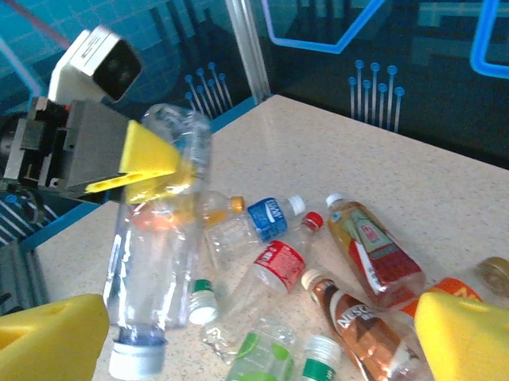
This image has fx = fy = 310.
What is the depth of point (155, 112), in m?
0.229
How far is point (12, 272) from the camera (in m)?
0.597
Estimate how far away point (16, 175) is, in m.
0.187
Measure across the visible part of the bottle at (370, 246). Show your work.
Actual span ≈ 6.5 cm
Opposite edges: (348, 262), (390, 234)
Span in the image = √((390 - 348)² + (262 - 234)²) = 50 px
